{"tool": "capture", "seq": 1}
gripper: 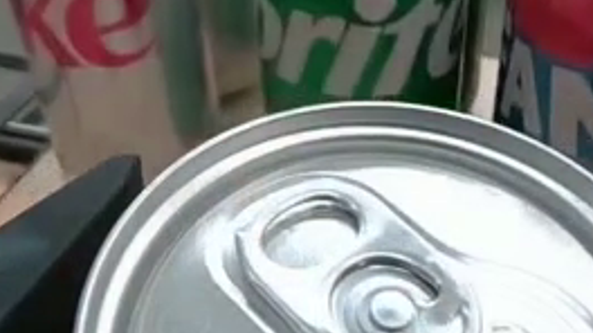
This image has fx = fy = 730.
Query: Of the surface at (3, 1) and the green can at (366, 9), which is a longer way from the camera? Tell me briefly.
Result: The more distant is the surface at (3, 1).
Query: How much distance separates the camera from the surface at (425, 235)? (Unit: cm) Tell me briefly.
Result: Maybe 7.3 cm.
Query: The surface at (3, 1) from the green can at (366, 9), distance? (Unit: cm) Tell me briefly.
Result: That's roughly 247.5 cm.
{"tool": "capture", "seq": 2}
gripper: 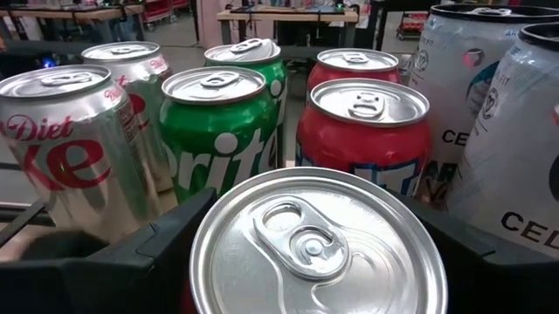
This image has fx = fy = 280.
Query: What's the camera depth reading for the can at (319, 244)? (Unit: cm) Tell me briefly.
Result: Roughly 7.0 cm.
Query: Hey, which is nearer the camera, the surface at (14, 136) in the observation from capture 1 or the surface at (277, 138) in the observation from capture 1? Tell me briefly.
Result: Should be the surface at (277, 138) in the observation from capture 1.
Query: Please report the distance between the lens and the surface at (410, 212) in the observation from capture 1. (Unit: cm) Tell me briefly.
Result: It's about 7.4 cm away.
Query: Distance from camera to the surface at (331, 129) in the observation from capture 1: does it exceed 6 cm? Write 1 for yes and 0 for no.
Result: 1
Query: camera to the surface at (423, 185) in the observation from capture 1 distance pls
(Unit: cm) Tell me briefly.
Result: 7.6 cm.
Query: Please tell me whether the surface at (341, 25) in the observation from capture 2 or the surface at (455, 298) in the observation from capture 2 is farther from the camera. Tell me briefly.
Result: The surface at (341, 25) in the observation from capture 2, by depth.
